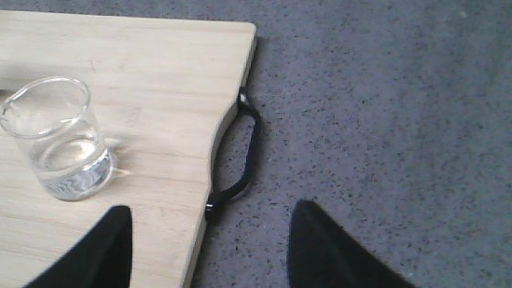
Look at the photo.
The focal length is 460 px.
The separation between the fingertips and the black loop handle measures 15.7 centimetres.
